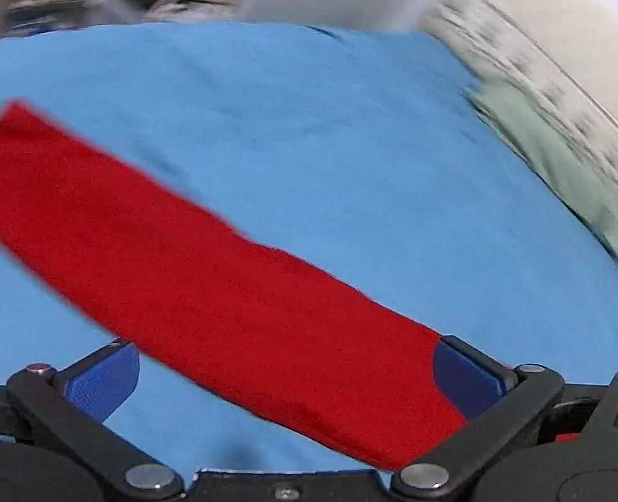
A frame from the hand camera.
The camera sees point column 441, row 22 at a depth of 143.2 cm.
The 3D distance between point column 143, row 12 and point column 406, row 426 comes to 88.2 cm.
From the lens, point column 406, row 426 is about 27.9 cm away.
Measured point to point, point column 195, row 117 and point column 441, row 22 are 140.6 cm apart.
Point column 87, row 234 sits 21.8 cm from the camera.
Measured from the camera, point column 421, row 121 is 71.3 cm away.
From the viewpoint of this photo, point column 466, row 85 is 123.9 cm away.
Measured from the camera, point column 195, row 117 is 33.9 cm away.
